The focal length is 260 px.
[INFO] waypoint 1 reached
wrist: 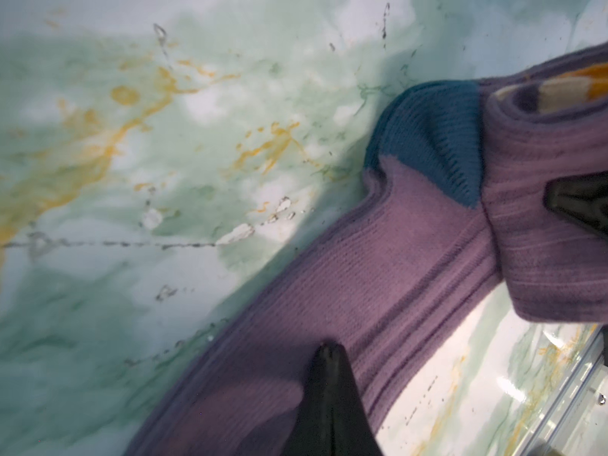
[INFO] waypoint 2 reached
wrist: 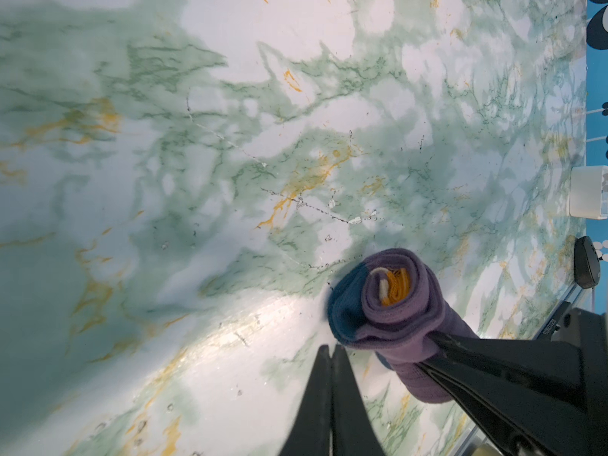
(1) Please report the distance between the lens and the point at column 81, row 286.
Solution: 4.1 inches
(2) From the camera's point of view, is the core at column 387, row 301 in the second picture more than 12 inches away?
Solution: no
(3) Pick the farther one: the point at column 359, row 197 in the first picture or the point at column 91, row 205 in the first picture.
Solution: the point at column 359, row 197 in the first picture
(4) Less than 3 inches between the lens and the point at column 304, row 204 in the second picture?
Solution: no
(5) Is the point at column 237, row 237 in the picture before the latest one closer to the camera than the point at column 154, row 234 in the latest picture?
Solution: yes
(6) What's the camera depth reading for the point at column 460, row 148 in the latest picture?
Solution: 8.8 inches
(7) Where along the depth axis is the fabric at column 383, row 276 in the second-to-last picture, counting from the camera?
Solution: 3.8 inches
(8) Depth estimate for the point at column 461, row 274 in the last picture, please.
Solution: 9.5 inches
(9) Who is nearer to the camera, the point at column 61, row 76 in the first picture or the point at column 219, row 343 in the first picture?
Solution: the point at column 61, row 76 in the first picture
